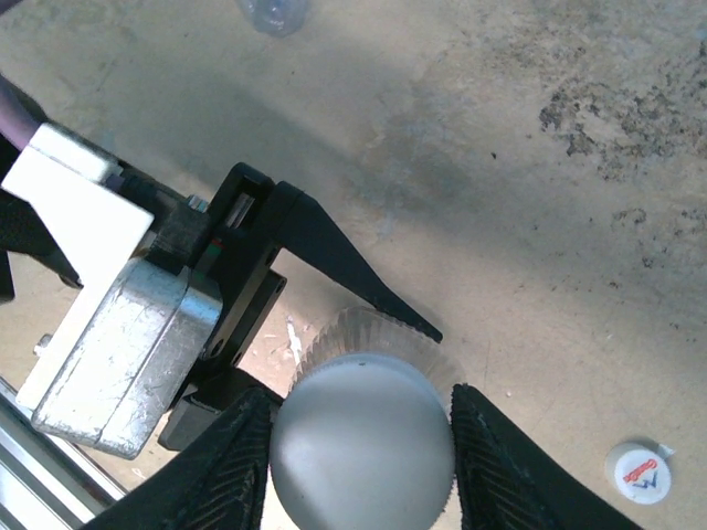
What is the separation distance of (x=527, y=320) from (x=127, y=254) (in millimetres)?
254

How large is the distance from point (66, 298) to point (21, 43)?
22.2cm

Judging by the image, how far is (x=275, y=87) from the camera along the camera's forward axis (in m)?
0.327

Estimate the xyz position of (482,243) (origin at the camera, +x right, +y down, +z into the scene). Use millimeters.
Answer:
(88, -13, 295)

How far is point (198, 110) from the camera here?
1.090 feet

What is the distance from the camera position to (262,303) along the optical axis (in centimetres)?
20.1

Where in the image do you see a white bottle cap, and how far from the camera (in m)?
[362, 442], 0.090 m

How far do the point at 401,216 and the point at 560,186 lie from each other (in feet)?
0.362

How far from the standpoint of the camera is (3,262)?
7.59 inches

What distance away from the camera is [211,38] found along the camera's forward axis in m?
0.339

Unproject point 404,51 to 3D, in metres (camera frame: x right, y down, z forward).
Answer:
(0.038, -0.157, 0.320)

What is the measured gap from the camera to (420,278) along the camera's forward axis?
296 mm

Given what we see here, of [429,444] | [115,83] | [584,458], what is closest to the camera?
[429,444]

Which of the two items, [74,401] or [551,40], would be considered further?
[551,40]

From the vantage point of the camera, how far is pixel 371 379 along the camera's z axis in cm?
9.3

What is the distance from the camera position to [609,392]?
0.274 meters

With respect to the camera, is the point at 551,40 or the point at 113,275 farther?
the point at 551,40

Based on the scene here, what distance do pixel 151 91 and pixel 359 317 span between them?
0.286 m
